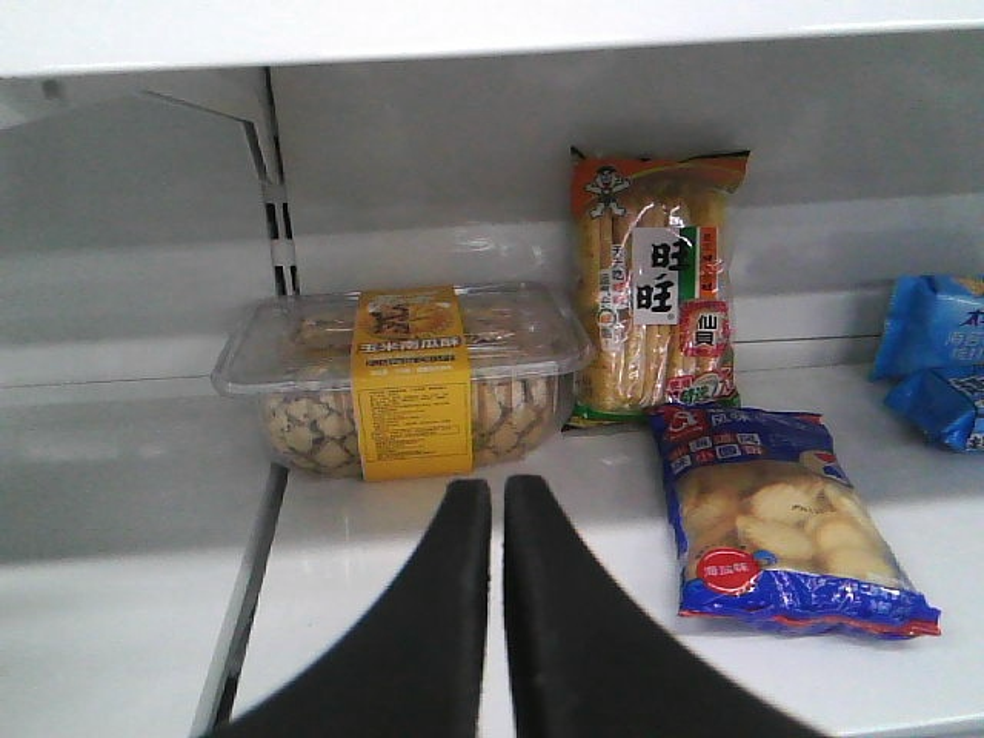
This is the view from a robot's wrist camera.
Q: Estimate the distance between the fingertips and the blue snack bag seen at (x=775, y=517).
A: 13.2 inches in a straight line.
